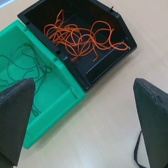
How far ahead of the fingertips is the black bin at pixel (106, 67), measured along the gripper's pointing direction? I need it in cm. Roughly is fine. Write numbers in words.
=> twelve centimetres
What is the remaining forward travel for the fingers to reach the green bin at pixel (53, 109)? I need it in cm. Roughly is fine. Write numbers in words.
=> five centimetres
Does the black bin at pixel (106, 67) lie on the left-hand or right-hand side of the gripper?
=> right
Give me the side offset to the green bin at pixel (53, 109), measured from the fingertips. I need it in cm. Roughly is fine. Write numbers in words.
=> left by five centimetres
